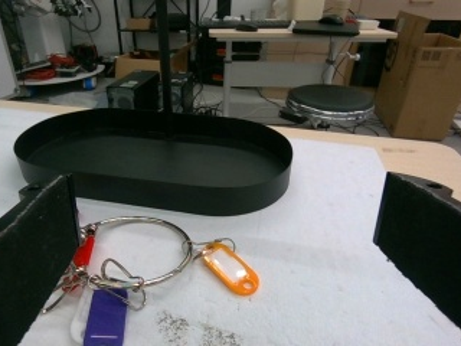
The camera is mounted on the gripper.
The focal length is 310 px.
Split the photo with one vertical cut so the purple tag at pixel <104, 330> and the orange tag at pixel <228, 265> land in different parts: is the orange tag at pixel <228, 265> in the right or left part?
right

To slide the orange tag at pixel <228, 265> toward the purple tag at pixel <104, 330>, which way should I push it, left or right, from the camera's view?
left

